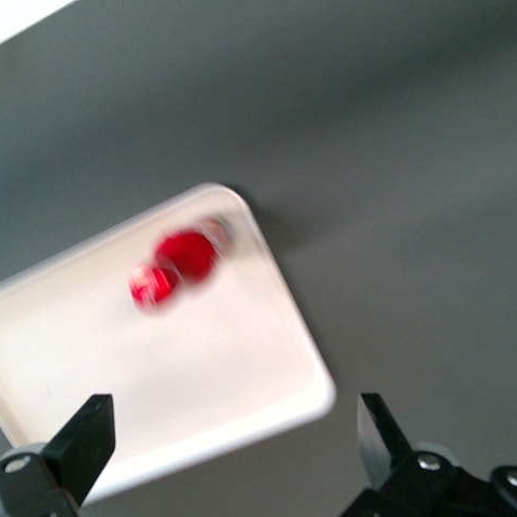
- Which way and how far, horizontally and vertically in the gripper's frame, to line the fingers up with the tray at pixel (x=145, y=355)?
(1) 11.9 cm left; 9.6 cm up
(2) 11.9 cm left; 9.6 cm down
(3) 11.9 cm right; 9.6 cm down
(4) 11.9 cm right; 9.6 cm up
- 2
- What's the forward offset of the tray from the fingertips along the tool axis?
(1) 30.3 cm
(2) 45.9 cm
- 1
